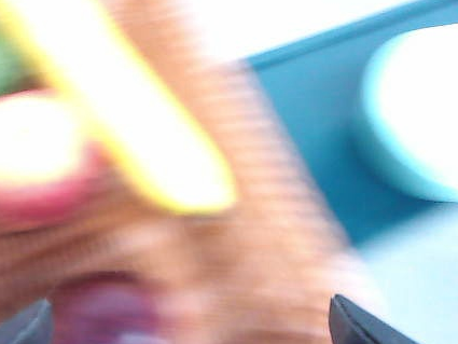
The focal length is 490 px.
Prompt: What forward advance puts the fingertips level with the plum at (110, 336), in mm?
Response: 76 mm

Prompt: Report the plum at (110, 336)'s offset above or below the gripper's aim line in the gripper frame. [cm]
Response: Down by 6.4 cm

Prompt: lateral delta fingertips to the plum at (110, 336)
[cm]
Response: Left by 3.7 cm

